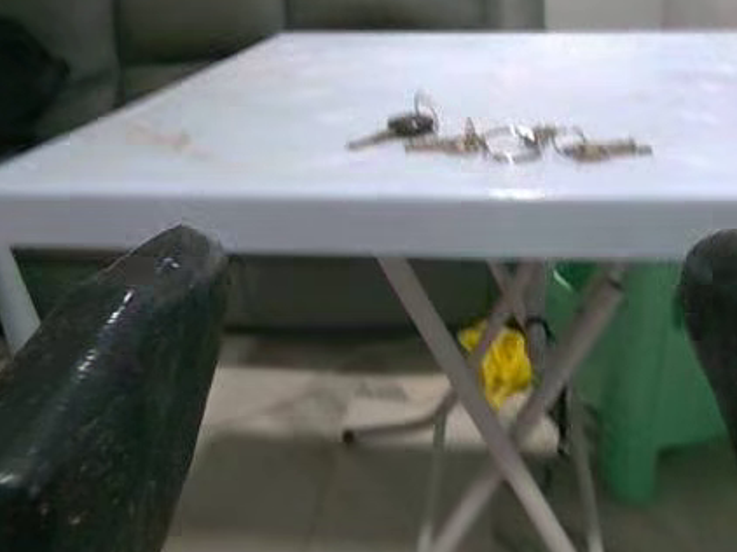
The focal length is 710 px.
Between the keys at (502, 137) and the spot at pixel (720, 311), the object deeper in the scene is the keys at (502, 137).
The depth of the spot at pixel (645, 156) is 47.9 centimeters.
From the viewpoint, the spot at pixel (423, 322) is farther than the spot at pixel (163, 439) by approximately 63.0 centimeters.
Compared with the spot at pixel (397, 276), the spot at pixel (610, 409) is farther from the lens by 41.4 centimeters.
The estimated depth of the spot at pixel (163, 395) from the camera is 7.7 centimeters.
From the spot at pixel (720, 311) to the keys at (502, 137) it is 46.8 centimeters.
